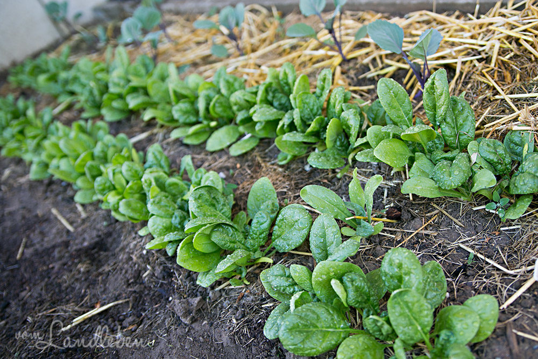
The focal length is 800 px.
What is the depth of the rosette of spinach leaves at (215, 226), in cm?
87.6
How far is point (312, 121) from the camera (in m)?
0.933
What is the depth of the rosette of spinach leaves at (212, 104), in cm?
104.7
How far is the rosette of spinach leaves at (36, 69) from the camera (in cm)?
152.2
